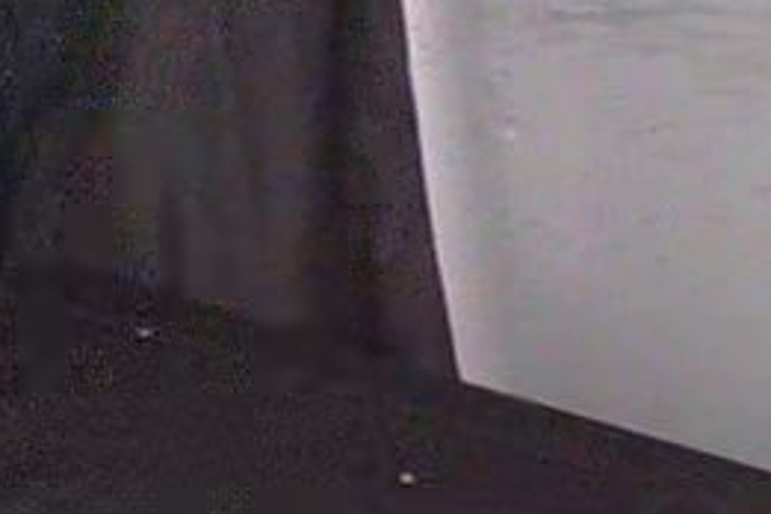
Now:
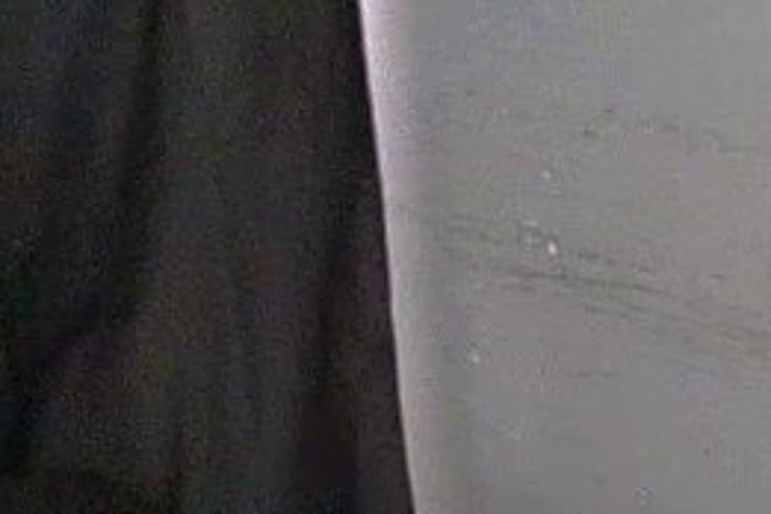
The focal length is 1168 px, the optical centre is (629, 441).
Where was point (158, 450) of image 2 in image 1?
[150, 250]
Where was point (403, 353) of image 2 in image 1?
[427, 143]
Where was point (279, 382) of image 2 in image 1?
[285, 168]
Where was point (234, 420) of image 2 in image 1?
[236, 216]
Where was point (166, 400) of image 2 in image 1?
[157, 190]
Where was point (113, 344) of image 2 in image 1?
[90, 120]
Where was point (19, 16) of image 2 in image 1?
out of view
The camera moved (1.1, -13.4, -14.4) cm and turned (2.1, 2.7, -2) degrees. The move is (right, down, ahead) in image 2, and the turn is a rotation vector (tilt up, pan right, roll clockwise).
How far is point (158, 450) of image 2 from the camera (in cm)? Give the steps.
In image 1: (150, 250)
Lens distortion: small
Corrected for the turn = (150, 250) rotated by (-2.1, -2.7, 2) degrees = (94, 272)
Shift in y = 272 − 450 = -178 px
Pixels from centre = 272 − 441 = -169 px
Depth = (focal length × move down − pixels from centre × move ahead) / shift = (1168 × (-13.4) − (-169) × (-14.4)) / (-178) = (-15651.2 − 2433.6) / (-178) = -18084.8 / (-178) = 101.6 cm
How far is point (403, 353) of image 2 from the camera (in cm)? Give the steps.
In image 1: (427, 143)
Lens distortion: small
Corrected for the turn = (427, 143) rotated by (-2.1, -2.7, 2) degrees = (382, 178)
Shift in y = 178 − 353 = -175 px
Pixels from centre = 178 − 441 = -263 px
Depth = (focal length × move down − pixels from centre × move ahead) / shift = (1168 × (-13.4) − (-263) × (-14.4)) / (-175) = (-15651.2 − 3787.2) / (-175) = -19438.4 / (-175) = 111.1 cm
